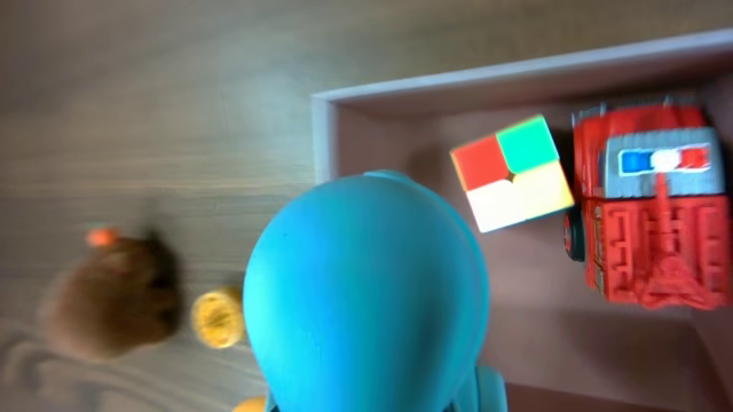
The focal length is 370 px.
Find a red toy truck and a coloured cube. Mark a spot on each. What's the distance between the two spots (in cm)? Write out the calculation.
Red toy truck: at (647, 235), depth ≈ 16.7 cm
Coloured cube: at (507, 164), depth ≈ 20.4 cm
Difference in the image plane ≈ 6.1 cm
Depth difference = 20.4 - 16.7 = 3.7 cm
Straight-line distance = sqrt(difference in the image plane^2 + depth difference^2) = sqrt(6.1^2 + 3.7^2) = 7.1 cm
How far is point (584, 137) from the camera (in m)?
0.196
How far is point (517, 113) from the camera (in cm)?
24.4
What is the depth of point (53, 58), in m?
0.440
